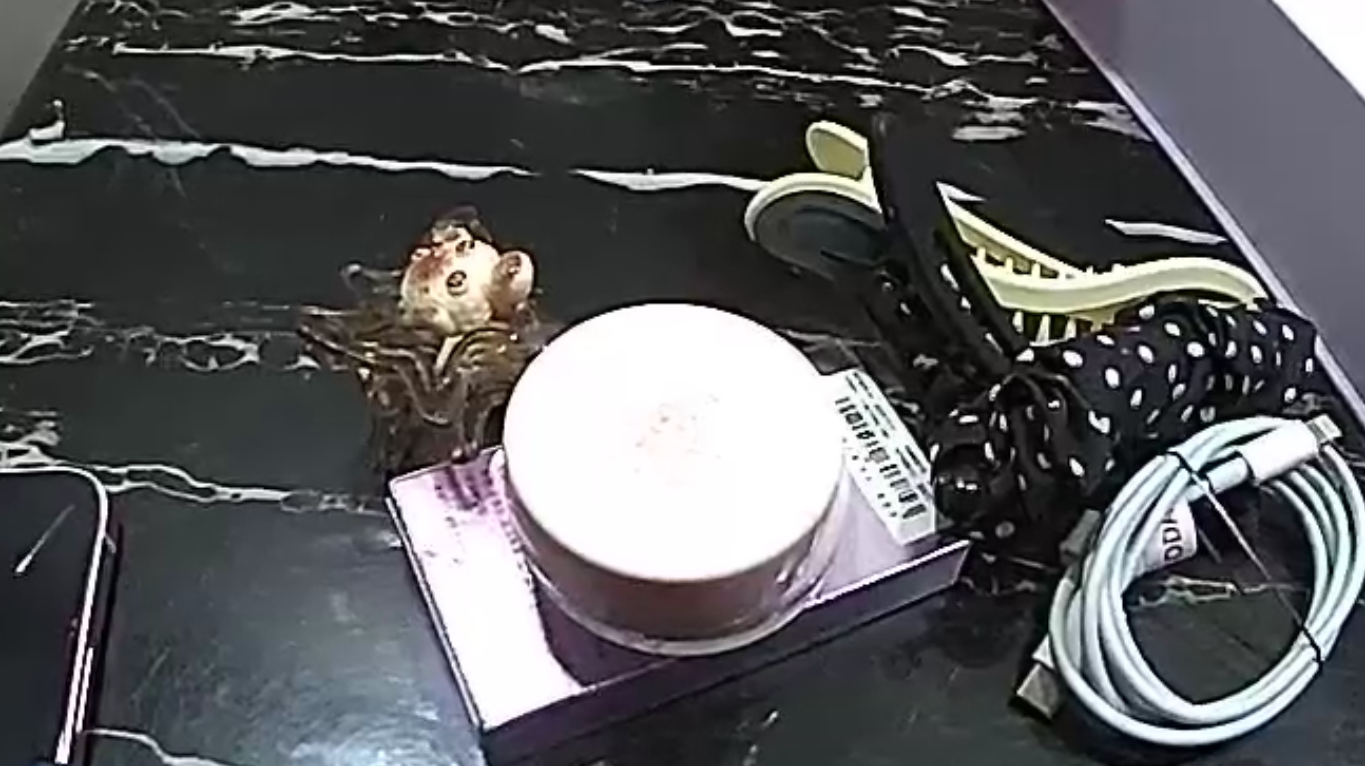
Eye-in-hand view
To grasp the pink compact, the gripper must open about 0.049m.
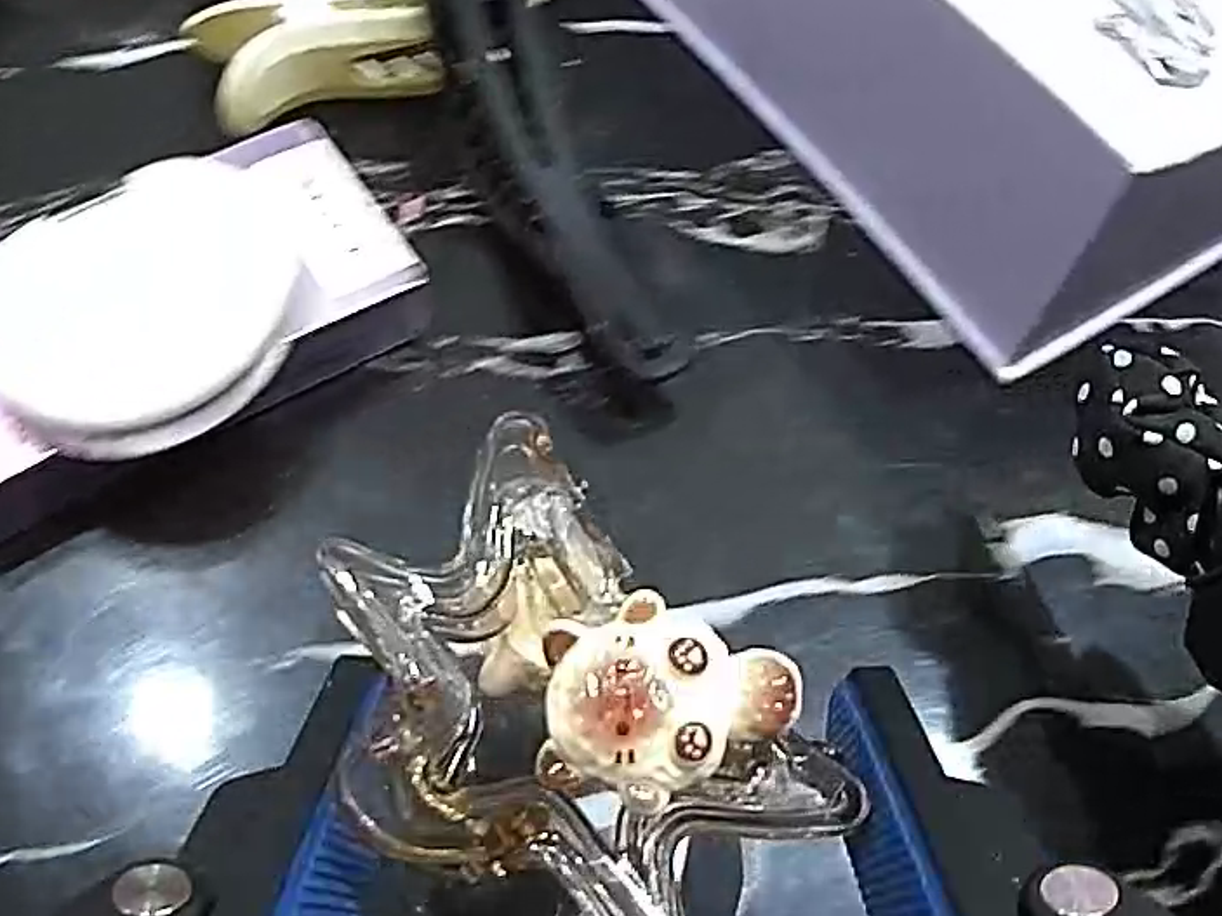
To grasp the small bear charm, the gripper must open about 0.019m.
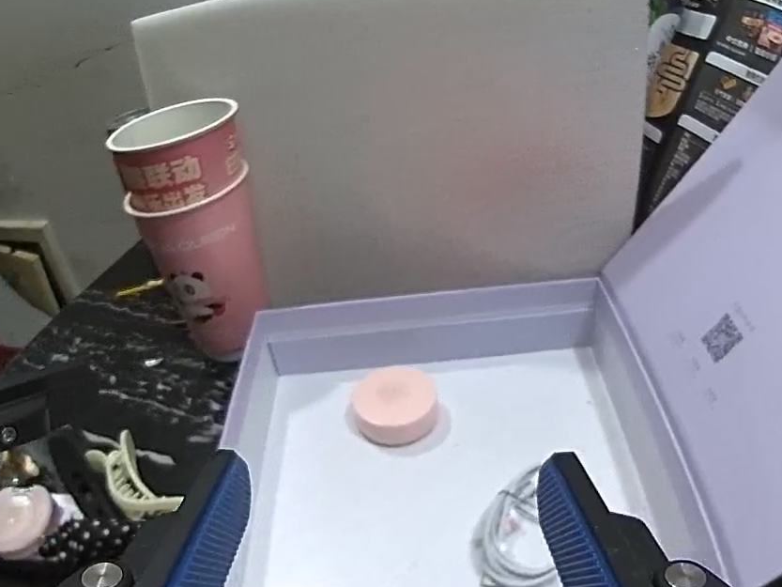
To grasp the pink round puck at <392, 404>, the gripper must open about 0.049m.
